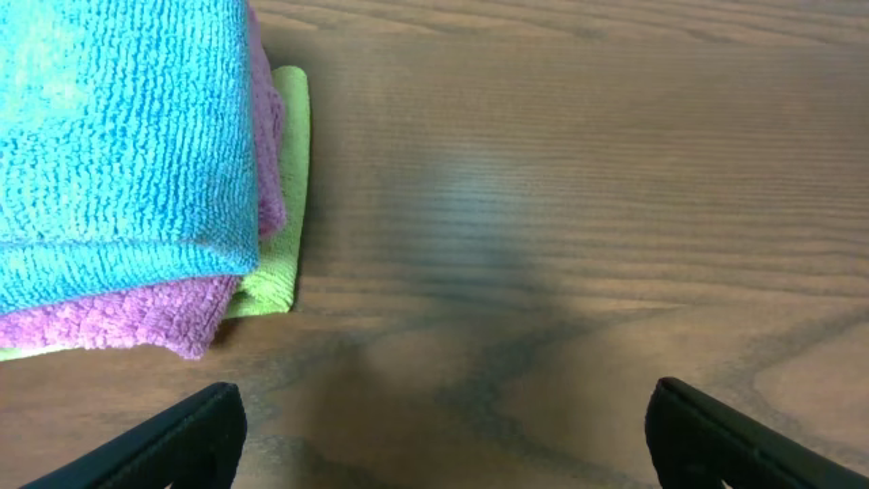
What's the distance between the gripper's fingertips and the purple cloth at (164, 314)? Report lengths in cm. Roughly is fine.
10 cm
